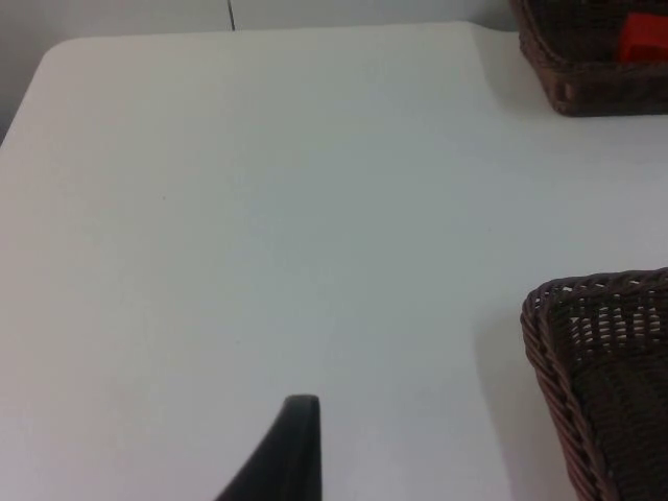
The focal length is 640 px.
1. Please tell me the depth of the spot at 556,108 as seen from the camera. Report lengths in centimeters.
62.7 centimeters.
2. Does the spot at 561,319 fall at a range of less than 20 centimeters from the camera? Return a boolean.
False
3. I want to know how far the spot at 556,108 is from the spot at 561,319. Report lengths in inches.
11.3 inches.
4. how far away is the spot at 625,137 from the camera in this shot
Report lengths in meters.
0.611 meters.
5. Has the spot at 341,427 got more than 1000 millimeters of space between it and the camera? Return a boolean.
False
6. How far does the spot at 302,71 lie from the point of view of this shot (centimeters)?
69.8 centimeters.
